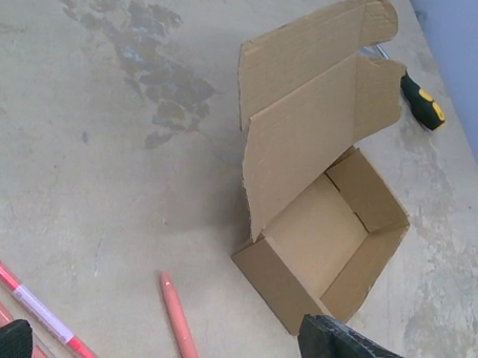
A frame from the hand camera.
**How far sideways must you move the gripper to be aligned with the box near x=318, y=91?**
Right: 110 mm.

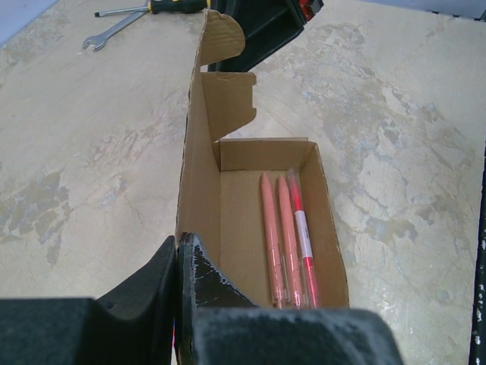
**How far sideways must you move the gripper to be aligned with the box near x=224, y=163?**
Right: 33 mm.

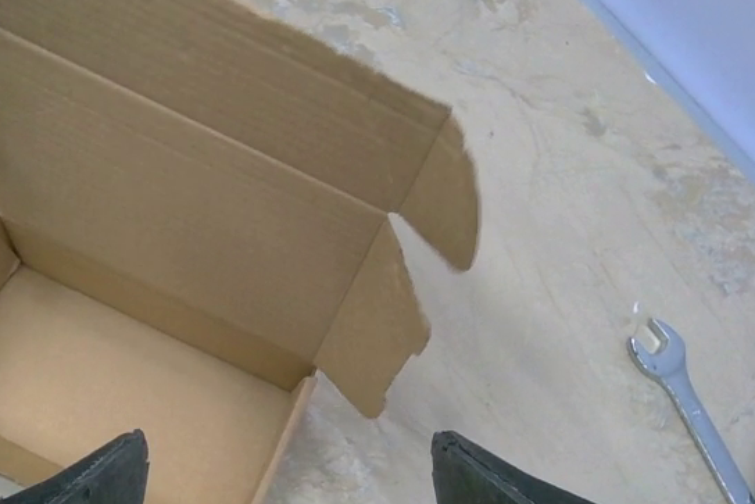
**How far sideways must you move the gripper to be aligned with the wrench near x=661, y=364?**
Right: 224 mm.

